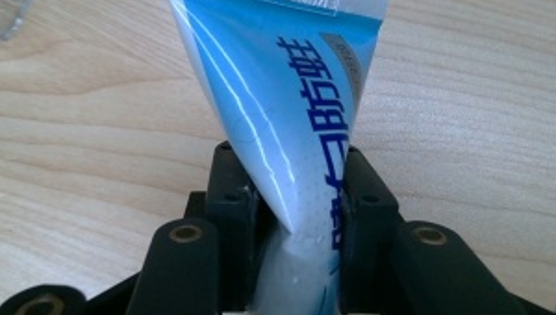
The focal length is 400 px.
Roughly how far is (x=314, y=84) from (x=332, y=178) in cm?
2.0

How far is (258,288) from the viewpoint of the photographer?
0.273 feet

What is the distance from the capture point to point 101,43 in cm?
16.2

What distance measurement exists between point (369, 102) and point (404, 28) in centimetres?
3.2

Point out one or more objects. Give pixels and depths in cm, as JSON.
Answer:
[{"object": "blue-and-white toothpaste tube", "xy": [280, 110], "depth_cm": 8.1}]

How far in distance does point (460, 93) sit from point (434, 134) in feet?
0.059

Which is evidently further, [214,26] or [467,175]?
[467,175]

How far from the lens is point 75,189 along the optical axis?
0.499 feet

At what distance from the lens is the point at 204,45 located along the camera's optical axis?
0.265 feet

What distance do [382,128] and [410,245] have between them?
0.083 meters

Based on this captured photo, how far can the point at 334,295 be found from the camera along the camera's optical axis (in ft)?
0.269

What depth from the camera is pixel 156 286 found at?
5.9 cm

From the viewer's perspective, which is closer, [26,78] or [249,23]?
[249,23]

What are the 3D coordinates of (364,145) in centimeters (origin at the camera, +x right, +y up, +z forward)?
(3.1, 0.4, 14.9)

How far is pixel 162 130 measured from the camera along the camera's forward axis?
0.154m

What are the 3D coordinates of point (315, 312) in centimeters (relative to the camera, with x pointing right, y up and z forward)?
(0.7, -3.1, 8.1)

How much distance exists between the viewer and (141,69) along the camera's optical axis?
0.522 feet
